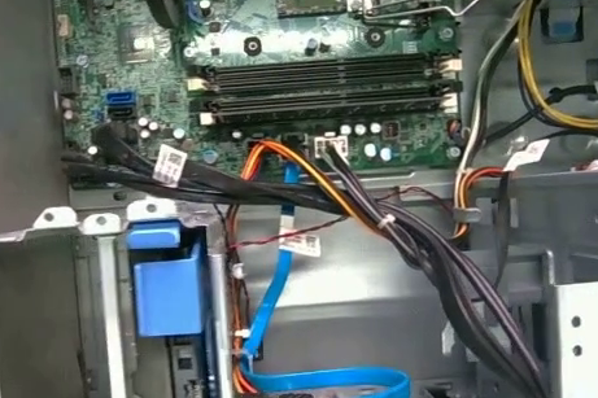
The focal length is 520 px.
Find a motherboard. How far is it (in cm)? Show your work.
Location: (221, 26)
Endpoints: (56, 37), (457, 37)
Apparent size = 457 − 56 = 401 px
Real size ≈ 24.5 cm
Depth = focal length × real size / apparent size = 520 × 24.5 / 401 = 31.8 cm
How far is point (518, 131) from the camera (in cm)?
32.2
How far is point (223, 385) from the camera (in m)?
0.192
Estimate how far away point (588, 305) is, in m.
0.173
